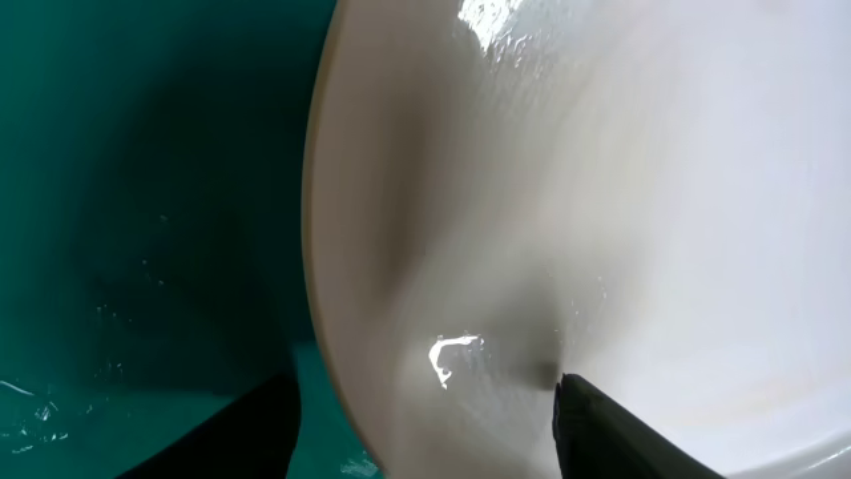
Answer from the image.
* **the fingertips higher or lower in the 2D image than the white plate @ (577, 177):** lower
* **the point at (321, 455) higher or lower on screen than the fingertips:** lower
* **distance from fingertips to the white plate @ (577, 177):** 6 cm
